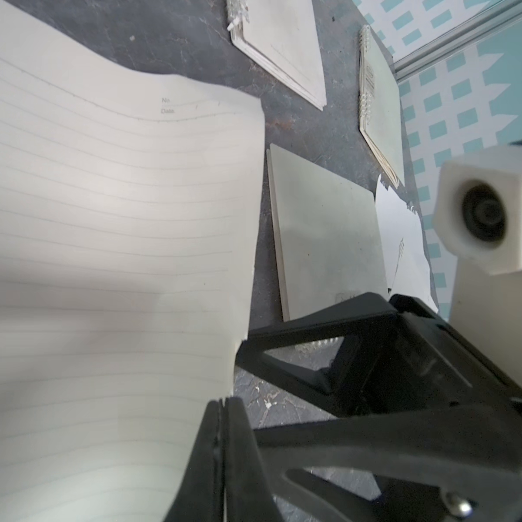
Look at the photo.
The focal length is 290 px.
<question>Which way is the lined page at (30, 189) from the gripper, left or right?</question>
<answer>From the hand's current position, the lined page at (30, 189) is to the left.</answer>
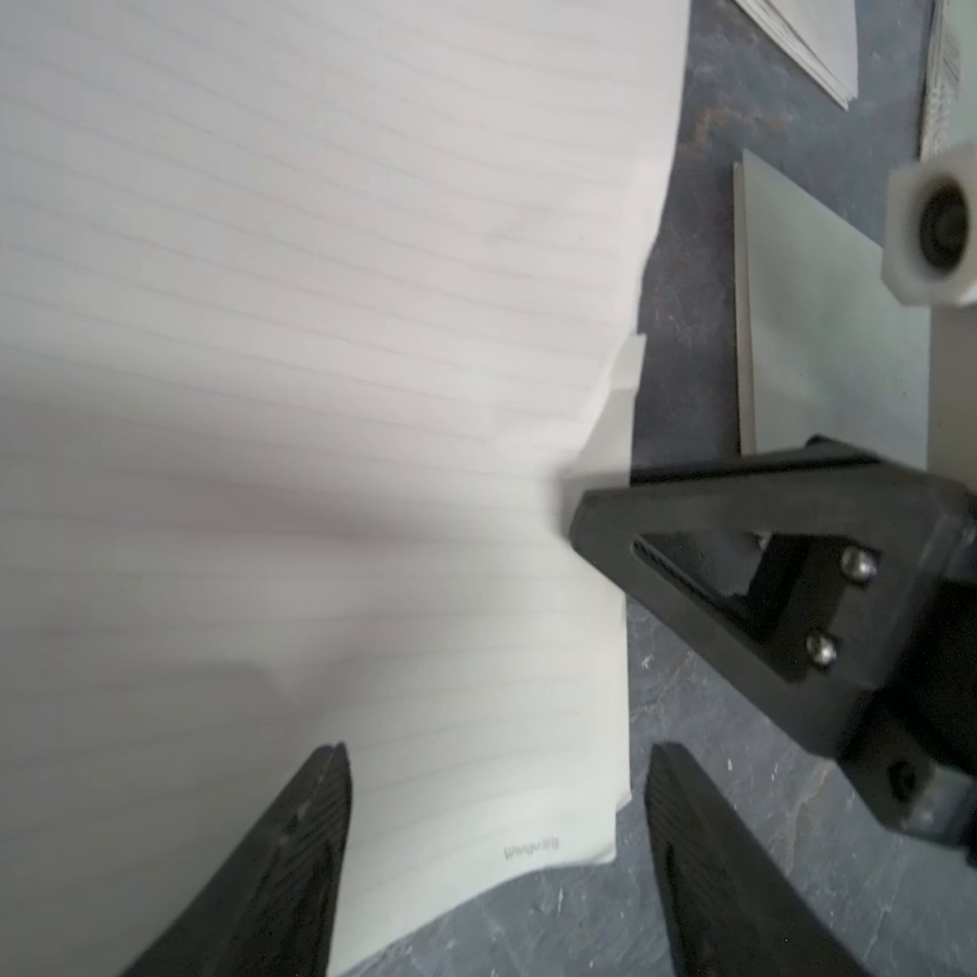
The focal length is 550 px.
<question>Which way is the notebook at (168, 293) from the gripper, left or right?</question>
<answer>From the hand's current position, the notebook at (168, 293) is to the left.</answer>
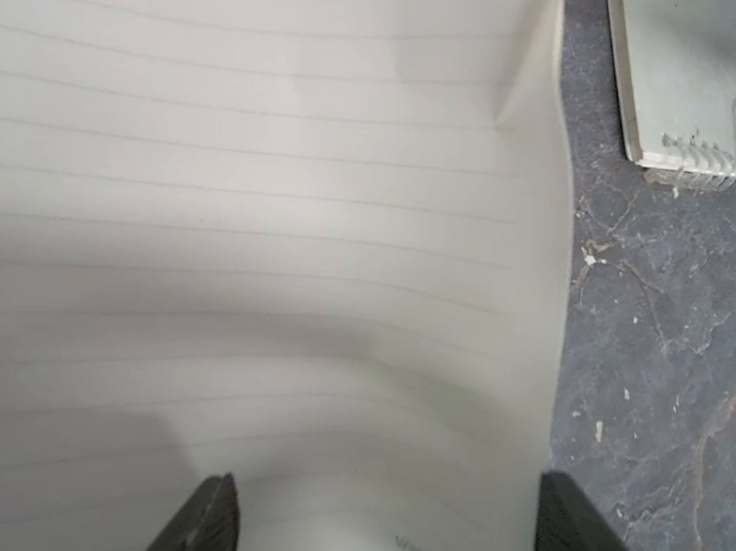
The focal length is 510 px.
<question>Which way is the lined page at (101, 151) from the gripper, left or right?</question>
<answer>From the hand's current position, the lined page at (101, 151) is to the left.</answer>
